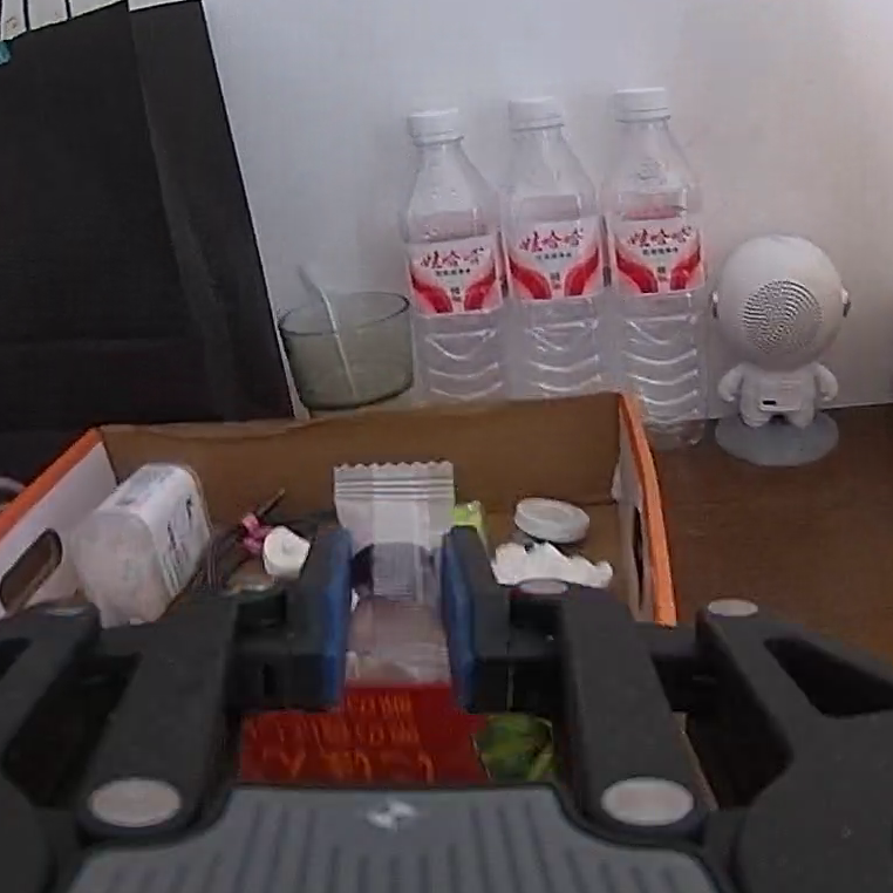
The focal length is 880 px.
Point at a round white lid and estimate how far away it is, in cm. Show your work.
Pixel: (552, 519)
Edge pixels: (515, 514), (588, 528)
Size in the image = √((588 - 515)² + (528 - 514)²) = 74 px
Physical size ≈ 4.0 cm
Distance from the camera = focal length × physical size / size in the image = 880 × 4.0 / 74 = 47.6 cm
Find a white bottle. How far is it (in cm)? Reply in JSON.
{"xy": [148, 540], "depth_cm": 43.1}
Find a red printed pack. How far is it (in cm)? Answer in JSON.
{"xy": [394, 745], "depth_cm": 29.0}
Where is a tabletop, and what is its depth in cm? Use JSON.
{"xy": [804, 552], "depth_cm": 41.1}
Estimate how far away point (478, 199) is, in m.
0.53
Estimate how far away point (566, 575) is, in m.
0.39
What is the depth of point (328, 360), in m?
0.54
